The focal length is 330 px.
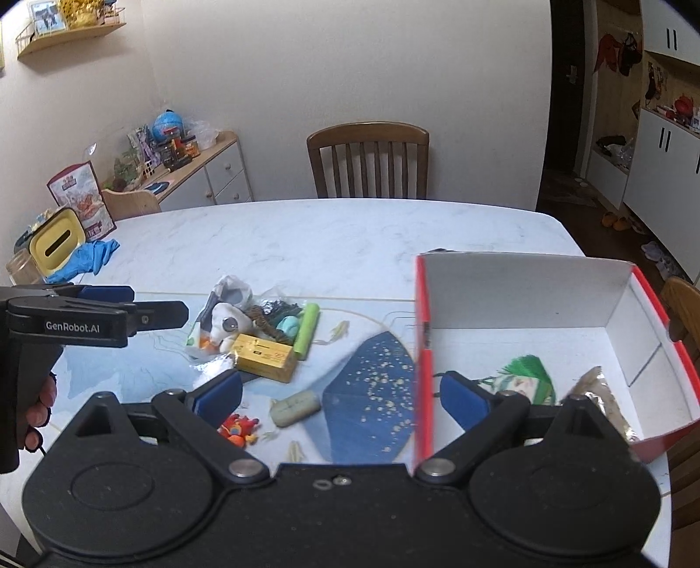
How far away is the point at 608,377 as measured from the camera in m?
0.288

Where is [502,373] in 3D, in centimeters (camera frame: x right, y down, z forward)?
(17.5, 8.2, 32.3)

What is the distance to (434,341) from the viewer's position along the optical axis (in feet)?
1.204

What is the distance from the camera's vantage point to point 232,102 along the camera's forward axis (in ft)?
3.619

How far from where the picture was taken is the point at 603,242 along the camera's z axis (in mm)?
1692

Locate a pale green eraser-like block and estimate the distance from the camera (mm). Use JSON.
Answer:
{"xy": [295, 406], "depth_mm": 310}

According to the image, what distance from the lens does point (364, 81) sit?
1011 mm

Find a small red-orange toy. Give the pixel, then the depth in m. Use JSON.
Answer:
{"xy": [238, 430], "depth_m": 0.295}

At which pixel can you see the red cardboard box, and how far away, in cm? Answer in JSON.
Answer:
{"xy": [422, 348], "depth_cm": 24.9}

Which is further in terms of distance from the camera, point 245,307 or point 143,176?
point 143,176

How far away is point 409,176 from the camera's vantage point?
1.195 m

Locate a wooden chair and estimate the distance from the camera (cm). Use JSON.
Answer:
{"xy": [366, 159], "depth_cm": 119.7}

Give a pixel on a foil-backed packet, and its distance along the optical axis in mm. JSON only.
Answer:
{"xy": [605, 396], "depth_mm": 240}

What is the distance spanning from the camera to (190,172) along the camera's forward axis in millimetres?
926

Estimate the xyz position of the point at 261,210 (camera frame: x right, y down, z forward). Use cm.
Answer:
(-17.7, -19.1, 67.2)

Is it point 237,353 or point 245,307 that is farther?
point 245,307

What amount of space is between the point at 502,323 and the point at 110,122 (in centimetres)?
133.5

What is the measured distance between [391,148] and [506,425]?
123.1 cm

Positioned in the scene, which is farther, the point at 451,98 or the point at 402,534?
the point at 451,98

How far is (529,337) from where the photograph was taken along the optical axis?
13.78 inches

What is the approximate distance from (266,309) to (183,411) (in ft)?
1.091

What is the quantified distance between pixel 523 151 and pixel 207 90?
132.2cm
